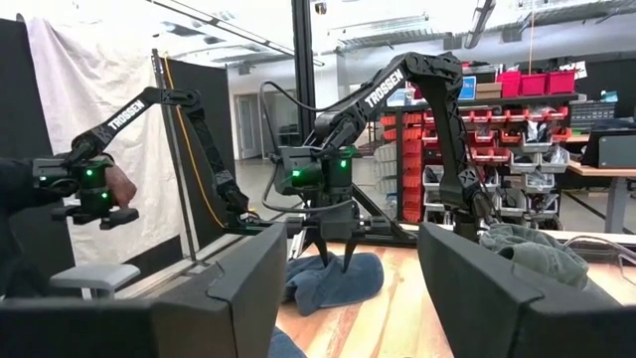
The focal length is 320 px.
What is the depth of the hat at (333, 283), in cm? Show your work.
True size ≈ 9.3 cm
Edges: (328, 253), (337, 306)
Size in the image = sqrt((337 - 328)^2 + (306 - 253)^2) = 54 px
Depth = focal length * true size / size in the image = 320 * 9.3 / 54 = 55.1 cm
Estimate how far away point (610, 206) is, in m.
2.048
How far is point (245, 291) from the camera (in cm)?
6.6
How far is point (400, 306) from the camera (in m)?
0.510
